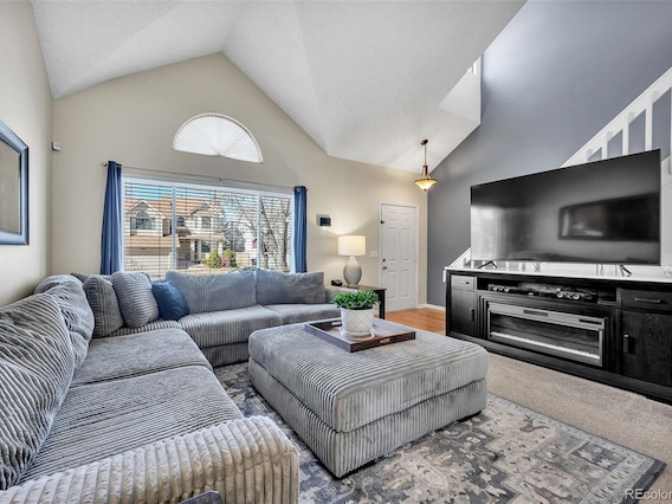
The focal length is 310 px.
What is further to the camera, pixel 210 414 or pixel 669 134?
pixel 669 134

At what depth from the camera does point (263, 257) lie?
438 centimetres

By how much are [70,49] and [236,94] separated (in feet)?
5.79

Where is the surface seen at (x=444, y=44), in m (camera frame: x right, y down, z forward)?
(1.25, -2.42, 3.68)

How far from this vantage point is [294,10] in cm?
305

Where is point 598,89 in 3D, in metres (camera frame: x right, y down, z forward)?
(3.23, -2.01, 3.99)

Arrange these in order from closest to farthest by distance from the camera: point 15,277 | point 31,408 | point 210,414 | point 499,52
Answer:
point 31,408
point 210,414
point 15,277
point 499,52

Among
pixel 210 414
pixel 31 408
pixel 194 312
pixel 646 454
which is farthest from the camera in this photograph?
pixel 194 312

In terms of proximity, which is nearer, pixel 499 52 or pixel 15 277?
pixel 15 277

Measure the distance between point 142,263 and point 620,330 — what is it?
464cm

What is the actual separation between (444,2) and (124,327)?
4350 mm

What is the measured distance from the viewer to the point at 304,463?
157cm

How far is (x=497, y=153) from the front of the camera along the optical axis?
4.94m

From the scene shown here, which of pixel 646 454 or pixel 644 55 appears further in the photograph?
pixel 644 55

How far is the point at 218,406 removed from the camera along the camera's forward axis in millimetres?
1252

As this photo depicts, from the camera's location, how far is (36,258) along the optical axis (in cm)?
250

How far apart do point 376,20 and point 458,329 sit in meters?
3.56

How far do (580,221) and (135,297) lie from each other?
4132 mm

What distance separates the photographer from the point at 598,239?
295 cm

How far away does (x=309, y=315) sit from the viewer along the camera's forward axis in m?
3.29

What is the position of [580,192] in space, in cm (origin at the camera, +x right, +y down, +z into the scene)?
(233, -57, 308)

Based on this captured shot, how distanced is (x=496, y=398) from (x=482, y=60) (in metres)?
5.21

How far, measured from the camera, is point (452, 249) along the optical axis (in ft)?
18.2
